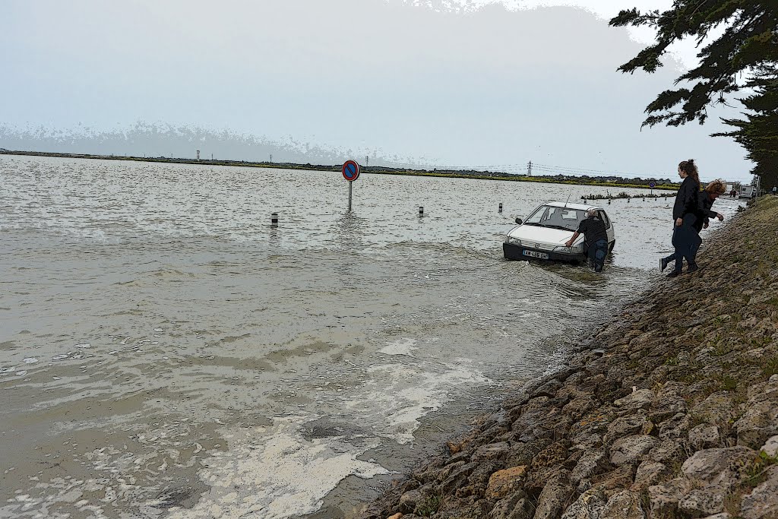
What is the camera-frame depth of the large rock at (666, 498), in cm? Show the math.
Opposite edges: (648, 489), (689, 489)
Real size across the view ≈ 21.3 cm
Size in pixels = 689 − 648 = 41 px
Focal length ≈ 550 px
Distance from the camera = focal length × real size ÷ size in pixels = 550 × 21.3 ÷ 41 = 285.7 cm
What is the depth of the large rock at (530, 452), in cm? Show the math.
Opposite edges: (505, 465), (551, 441)
Real size across the view ≈ 40.5 cm
Size in pixels = √((551 − 505)² + (465 − 441)²) = 52 px
Distance from the camera = focal length × real size ÷ size in pixels = 550 × 40.5 ÷ 52 = 428.4 cm
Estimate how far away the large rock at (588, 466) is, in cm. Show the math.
Opposite edges: (570, 477), (609, 461)
Real size across the view ≈ 27.3 cm
Size in pixels = √((609 − 570)² + (477 − 461)²) = 42 px
Distance from the camera = focal length × real size ÷ size in pixels = 550 × 27.3 ÷ 42 = 357.5 cm
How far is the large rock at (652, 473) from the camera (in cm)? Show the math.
Opposite edges: (635, 475), (665, 475)
Real size across the view ≈ 17.0 cm
Size in pixels = 665 − 635 = 30 px
Distance from the camera = focal length × real size ÷ size in pixels = 550 × 17.0 ÷ 30 = 311.7 cm
